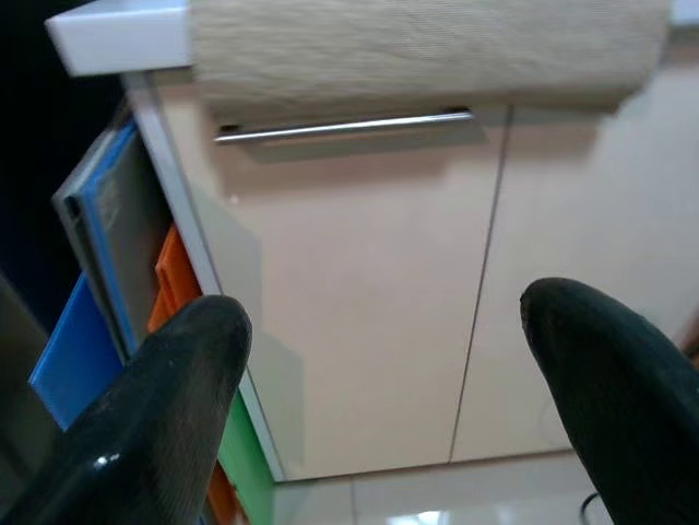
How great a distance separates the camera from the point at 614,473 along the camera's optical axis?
0.232 ft

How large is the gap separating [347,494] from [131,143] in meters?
0.754

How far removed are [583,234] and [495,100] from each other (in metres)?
0.212

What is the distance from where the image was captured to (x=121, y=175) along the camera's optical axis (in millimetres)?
352

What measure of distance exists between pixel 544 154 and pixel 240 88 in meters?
0.267

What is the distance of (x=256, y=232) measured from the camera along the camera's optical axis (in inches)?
16.75

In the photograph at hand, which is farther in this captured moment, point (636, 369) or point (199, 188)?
point (199, 188)

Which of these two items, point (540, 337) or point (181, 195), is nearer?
point (540, 337)

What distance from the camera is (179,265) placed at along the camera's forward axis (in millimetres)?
437

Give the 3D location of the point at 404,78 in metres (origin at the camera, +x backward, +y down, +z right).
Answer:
(-0.316, -0.131, 0.036)

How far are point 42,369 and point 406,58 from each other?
1.067 feet

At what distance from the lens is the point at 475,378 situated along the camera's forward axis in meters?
0.633

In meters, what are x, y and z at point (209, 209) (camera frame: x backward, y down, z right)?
(-0.403, -0.048, -0.131)

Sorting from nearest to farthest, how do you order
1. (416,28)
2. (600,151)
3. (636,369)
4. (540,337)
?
(636,369) < (540,337) < (416,28) < (600,151)

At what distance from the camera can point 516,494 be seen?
824 millimetres

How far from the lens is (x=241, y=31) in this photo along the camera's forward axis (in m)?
0.297

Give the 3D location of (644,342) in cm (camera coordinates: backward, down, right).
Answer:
(-7.0, 1.3, 4.6)

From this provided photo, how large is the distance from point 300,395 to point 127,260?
344 mm

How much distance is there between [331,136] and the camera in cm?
34.6

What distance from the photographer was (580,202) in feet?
1.432

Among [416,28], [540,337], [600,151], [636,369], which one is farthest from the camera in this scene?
[600,151]

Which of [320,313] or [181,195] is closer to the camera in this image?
[181,195]

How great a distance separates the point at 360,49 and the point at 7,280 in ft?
1.216
